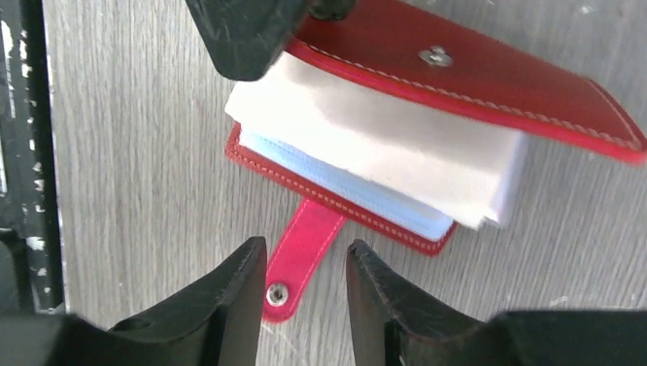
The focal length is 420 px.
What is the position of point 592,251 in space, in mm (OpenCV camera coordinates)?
(116, 30, 183)

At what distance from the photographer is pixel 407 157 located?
0.460 ft

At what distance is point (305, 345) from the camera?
207 millimetres

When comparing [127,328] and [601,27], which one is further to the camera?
[601,27]

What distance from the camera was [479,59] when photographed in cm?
12.2

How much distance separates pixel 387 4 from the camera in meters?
0.148

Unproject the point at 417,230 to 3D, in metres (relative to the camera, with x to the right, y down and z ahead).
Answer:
(0.039, 0.020, 0.176)

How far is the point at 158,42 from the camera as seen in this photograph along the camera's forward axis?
6.85 inches

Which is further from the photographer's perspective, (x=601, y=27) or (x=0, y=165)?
(x=0, y=165)

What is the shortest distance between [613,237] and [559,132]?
0.113 metres

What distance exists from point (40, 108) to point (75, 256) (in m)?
0.073

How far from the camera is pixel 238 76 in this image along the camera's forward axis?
3.91 inches

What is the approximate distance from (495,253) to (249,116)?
0.123 metres

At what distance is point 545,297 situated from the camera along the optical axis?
0.624 ft

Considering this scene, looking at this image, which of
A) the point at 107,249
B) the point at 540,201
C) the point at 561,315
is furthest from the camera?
the point at 107,249

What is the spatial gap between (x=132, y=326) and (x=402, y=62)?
0.087 meters

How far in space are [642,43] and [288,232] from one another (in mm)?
156

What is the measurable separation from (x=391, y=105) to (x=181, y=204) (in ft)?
0.355

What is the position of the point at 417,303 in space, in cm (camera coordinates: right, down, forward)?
(1.9, 2.5, 8.7)

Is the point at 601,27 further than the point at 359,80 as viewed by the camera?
Yes

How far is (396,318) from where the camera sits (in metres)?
0.077

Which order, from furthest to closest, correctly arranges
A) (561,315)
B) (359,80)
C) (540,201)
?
(540,201), (359,80), (561,315)

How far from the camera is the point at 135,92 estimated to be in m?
0.180
